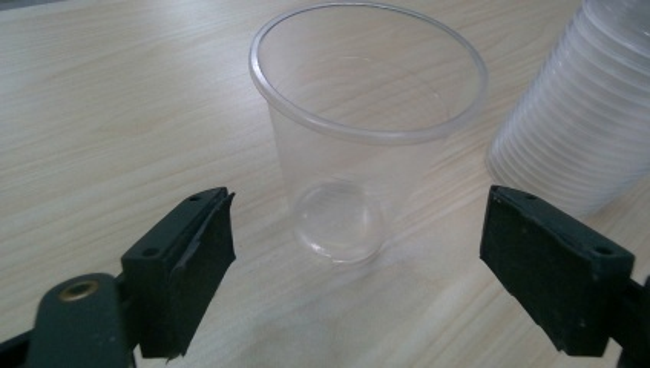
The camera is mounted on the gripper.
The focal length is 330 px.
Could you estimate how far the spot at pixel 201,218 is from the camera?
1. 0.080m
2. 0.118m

1. 0.080m

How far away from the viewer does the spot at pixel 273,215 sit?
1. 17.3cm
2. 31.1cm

1. 17.3cm

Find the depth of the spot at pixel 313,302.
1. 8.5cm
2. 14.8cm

2. 14.8cm

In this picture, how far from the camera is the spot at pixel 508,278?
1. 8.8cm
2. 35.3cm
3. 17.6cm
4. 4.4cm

1. 8.8cm

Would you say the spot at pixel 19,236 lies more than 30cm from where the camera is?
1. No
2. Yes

1. No

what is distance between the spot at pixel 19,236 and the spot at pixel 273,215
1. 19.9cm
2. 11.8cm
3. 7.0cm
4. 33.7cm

2. 11.8cm

